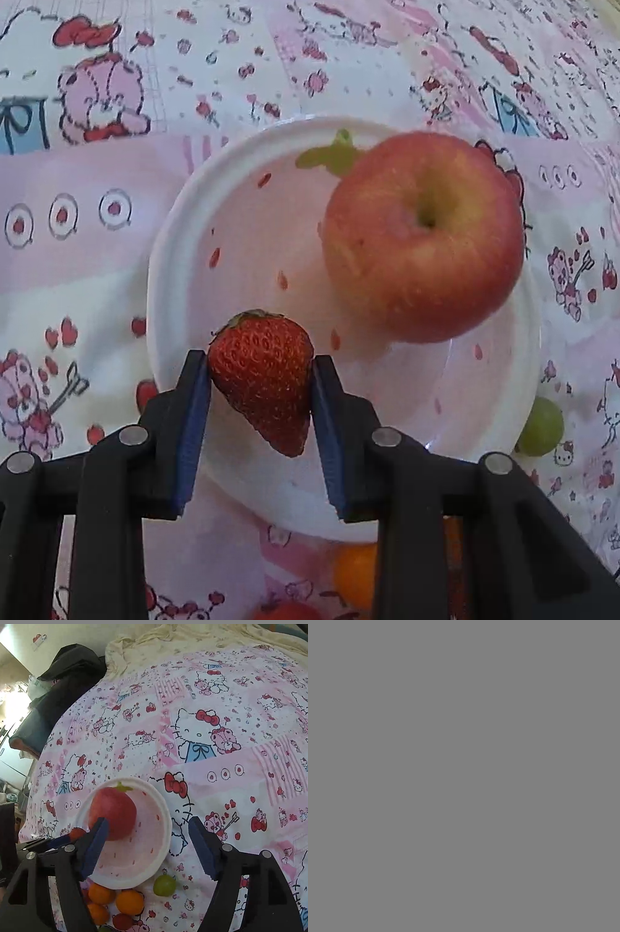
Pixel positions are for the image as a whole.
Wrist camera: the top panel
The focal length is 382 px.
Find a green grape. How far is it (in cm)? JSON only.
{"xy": [541, 425], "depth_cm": 14.9}
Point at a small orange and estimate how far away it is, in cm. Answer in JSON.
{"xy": [356, 568], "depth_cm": 11.4}
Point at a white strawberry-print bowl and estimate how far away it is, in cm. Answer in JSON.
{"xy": [181, 243], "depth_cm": 14.6}
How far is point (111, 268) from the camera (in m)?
0.15
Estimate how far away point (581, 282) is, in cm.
20.0
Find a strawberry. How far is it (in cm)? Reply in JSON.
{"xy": [263, 374], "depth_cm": 10.5}
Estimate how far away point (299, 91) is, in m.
0.19
